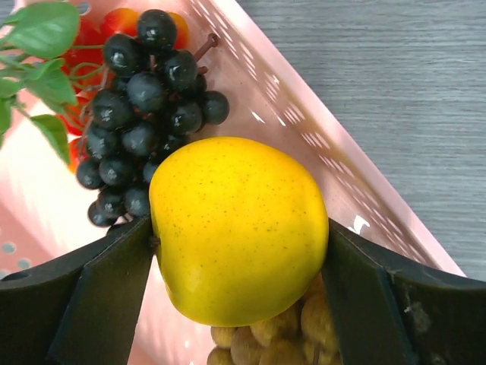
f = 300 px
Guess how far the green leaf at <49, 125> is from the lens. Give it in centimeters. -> Roughly 14.8 centimeters from the viewpoint.
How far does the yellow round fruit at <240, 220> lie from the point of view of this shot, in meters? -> 0.106 meters from the camera.
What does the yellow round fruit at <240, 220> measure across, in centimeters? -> About 6.6 centimeters.
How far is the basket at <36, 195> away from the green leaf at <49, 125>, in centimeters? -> About 8.8 centimeters apart.
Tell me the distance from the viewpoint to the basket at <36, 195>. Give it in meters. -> Its depth is about 0.210 meters.
